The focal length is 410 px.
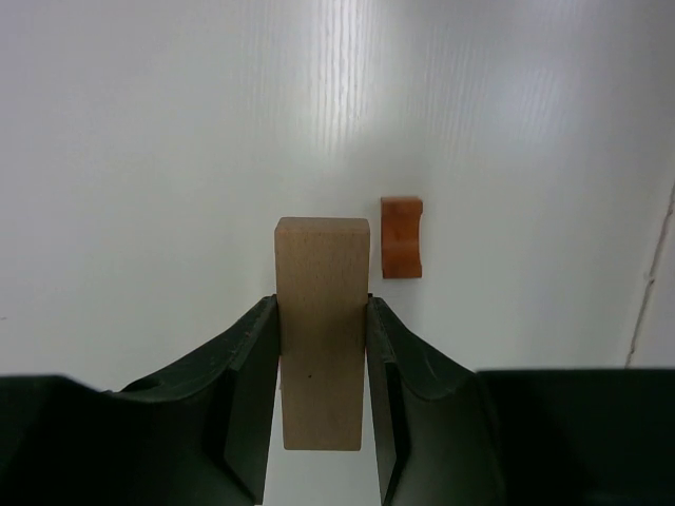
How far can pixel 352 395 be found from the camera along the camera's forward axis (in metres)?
0.146

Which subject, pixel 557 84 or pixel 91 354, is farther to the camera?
pixel 91 354

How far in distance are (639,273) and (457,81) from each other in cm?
21.8

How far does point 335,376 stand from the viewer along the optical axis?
0.466 feet

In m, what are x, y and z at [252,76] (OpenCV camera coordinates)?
(-0.067, -0.133, 0.310)

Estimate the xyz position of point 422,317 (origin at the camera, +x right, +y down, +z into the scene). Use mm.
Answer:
(69, 55, 354)

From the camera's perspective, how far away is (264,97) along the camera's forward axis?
313 millimetres

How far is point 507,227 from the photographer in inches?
13.05

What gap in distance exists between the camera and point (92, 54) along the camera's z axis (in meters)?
0.310

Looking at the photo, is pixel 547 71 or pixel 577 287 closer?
pixel 547 71

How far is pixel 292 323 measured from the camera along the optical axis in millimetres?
135

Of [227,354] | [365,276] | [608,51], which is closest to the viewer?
[227,354]

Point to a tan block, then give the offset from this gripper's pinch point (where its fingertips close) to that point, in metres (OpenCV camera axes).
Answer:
(322, 258), offset (0.001, -0.017, -0.022)

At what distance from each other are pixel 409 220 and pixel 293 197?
94 millimetres

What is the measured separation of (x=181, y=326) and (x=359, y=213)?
186 mm

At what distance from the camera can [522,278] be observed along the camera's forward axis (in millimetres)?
342

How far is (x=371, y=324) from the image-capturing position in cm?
11.8

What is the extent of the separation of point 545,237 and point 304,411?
0.266 meters
